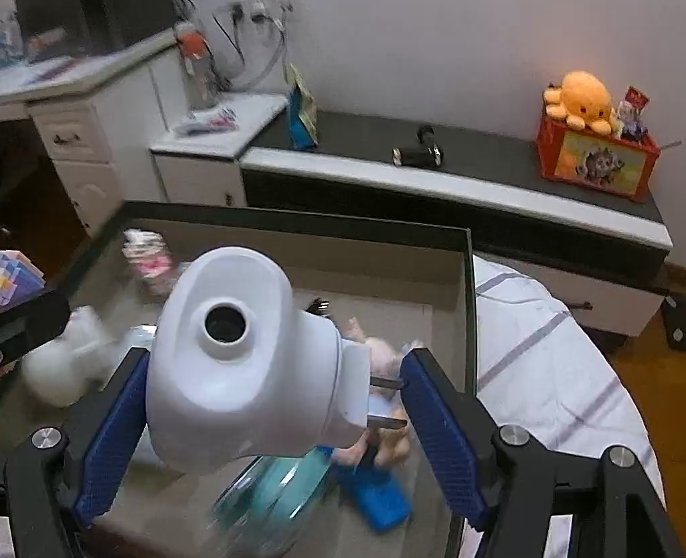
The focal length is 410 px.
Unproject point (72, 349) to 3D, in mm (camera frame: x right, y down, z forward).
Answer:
(-167, 48, 216)

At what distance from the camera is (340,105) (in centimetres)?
122.5

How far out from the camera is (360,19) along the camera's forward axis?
3.312 ft

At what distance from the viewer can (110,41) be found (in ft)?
2.924

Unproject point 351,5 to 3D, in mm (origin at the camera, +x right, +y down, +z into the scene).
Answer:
(52, -768, 986)

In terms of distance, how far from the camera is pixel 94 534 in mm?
166

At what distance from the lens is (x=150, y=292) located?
0.305 m

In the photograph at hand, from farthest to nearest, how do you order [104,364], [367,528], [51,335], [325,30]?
1. [325,30]
2. [104,364]
3. [367,528]
4. [51,335]

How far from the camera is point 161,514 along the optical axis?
0.622 ft

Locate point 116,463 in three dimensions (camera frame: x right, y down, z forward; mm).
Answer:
(-46, 41, 72)

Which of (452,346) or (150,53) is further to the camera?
(150,53)

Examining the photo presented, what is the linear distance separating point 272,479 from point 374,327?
0.459 feet

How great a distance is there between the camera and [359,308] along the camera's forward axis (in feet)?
0.976

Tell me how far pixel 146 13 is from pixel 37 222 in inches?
47.29

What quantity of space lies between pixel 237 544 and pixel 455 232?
0.229 m

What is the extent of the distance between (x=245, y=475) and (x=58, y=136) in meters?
1.184

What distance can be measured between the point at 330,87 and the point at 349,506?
122.0 centimetres

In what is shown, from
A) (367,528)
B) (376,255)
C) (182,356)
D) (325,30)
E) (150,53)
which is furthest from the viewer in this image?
(325,30)

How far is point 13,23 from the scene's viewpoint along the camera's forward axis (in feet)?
3.973

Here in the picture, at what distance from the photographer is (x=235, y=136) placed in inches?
42.25

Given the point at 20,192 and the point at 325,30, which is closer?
the point at 325,30

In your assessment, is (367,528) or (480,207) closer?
(367,528)

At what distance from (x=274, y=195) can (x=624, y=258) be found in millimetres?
945
